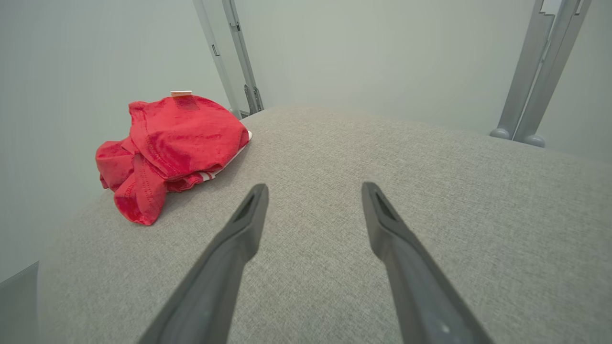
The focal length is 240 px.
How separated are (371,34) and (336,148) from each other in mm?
488

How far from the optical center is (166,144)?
259 mm

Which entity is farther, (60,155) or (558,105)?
(60,155)

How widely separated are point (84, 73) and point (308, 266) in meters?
0.763

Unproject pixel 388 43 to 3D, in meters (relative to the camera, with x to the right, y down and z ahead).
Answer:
(0.219, -0.333, 0.609)

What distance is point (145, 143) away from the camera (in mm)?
250

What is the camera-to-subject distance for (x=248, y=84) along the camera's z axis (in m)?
1.158

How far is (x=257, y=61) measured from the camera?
1035mm

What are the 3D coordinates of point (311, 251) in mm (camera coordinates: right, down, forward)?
(5, 64, 189)

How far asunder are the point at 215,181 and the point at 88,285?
0.512ft

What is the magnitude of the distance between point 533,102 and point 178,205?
2.193ft

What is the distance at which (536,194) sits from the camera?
0.197m

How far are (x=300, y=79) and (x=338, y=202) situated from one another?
30.93 inches

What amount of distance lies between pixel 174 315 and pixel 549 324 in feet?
0.613

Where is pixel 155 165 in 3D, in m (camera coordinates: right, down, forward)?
(-0.157, -0.006, 0.246)

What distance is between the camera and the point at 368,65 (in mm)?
681

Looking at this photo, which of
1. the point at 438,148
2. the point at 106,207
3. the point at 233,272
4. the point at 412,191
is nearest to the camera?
the point at 233,272

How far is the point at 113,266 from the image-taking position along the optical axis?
22.4cm

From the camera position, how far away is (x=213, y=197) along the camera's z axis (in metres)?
0.269

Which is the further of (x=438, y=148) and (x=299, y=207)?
(x=438, y=148)

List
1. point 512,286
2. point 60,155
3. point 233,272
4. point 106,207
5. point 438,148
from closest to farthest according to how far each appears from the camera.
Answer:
point 233,272, point 512,286, point 438,148, point 106,207, point 60,155

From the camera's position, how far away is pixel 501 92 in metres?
0.496

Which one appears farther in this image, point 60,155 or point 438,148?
point 60,155
